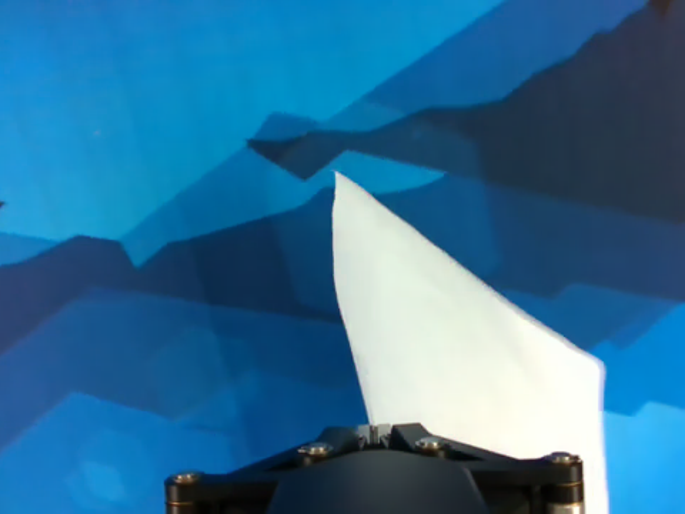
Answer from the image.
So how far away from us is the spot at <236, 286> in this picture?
Around 51 cm.
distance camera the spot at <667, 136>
The camera is 51 cm from the spot at <667, 136>.
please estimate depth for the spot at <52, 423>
About 53 cm.
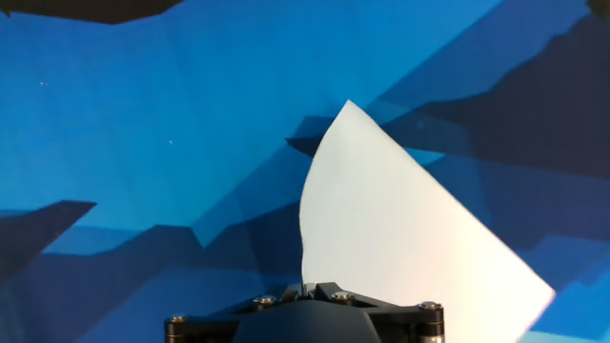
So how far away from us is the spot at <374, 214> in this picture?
Around 42 cm.
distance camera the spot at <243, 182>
The camera is 41 cm from the spot at <243, 182>.
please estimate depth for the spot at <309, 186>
About 41 cm.
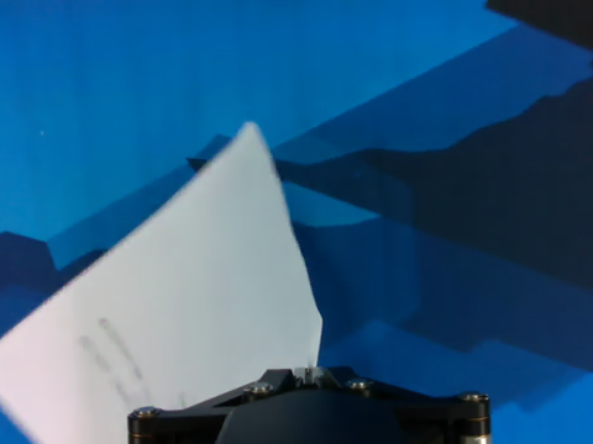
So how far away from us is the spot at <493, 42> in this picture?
Around 43 cm.
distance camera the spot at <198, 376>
The camera is 43 cm from the spot at <198, 376>.
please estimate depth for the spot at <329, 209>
About 44 cm.
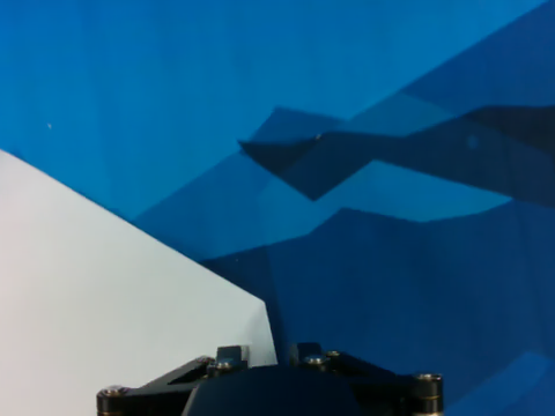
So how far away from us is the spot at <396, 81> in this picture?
Around 30 cm.
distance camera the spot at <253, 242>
The camera is 29 cm from the spot at <253, 242>.
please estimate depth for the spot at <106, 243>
About 29 cm.
